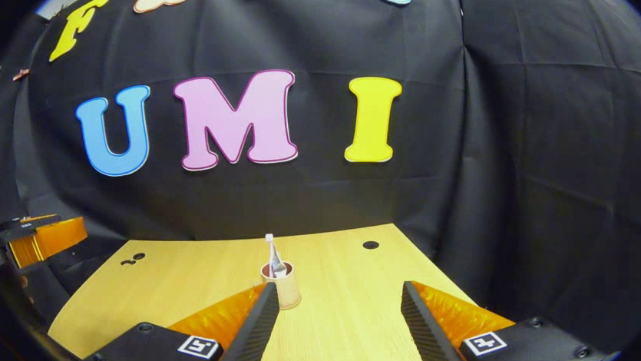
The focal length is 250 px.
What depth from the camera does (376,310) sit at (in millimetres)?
480

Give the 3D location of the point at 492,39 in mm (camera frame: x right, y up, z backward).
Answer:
(572, 546, -552)

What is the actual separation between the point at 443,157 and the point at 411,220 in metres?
0.302

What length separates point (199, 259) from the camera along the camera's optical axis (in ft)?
2.416

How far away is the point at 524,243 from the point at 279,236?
84.4 cm

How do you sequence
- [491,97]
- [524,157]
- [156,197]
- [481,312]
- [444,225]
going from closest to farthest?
[481,312] < [524,157] < [491,97] < [156,197] < [444,225]

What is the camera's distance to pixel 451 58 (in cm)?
72.0

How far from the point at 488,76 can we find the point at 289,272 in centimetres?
90.8

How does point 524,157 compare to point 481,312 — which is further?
point 524,157

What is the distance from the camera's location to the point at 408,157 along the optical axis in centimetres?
82.4

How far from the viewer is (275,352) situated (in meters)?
0.370

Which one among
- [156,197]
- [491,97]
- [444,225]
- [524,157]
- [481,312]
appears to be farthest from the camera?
[444,225]

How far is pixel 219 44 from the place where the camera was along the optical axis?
58.5 centimetres

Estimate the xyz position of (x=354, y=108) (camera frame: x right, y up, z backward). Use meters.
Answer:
(0.103, 0.253, -0.735)

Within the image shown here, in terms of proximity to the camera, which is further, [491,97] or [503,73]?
[491,97]

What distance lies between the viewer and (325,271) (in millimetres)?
665

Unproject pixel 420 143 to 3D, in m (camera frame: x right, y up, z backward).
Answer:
(0.350, 0.149, -0.812)

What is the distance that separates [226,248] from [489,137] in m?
1.010

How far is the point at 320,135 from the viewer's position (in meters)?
0.748

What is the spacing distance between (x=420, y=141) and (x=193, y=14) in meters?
0.915

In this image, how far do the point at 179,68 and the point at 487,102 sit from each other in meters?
0.994

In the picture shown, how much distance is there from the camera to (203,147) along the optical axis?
26.99 inches

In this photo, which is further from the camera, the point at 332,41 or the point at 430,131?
the point at 430,131
